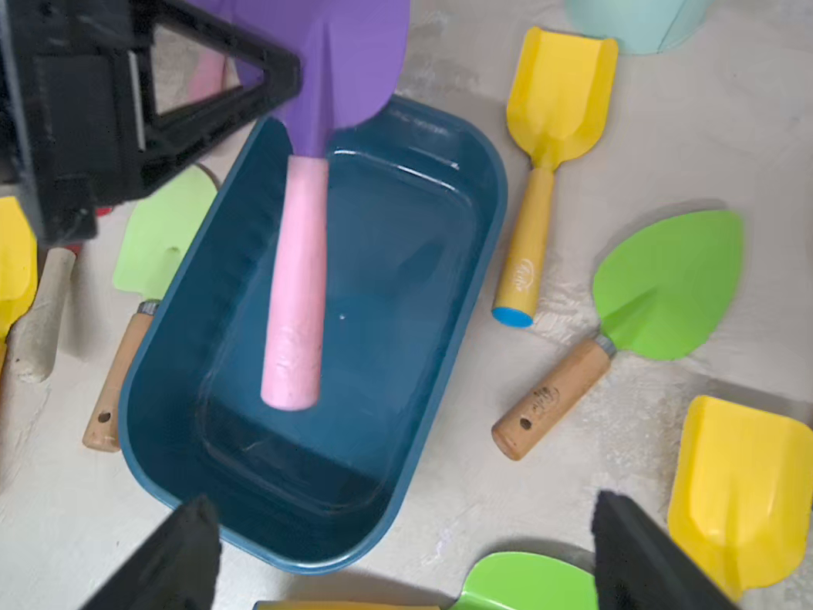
(1) For alignment with the shovel seen at [331, 1], is a rightward move of the end effector required? Reply YES or NO.
Solution: NO
(2) Suppose you drive the end effector forward by 8 centimetres. Would you still come up short of the shovel seen at [331, 1]? Reply YES or NO.
Solution: YES
(3) What vertical jog, in the gripper frame, puts the fingertips in line with the shovel seen at [331, 1]?
Solution: 7.2 centimetres up
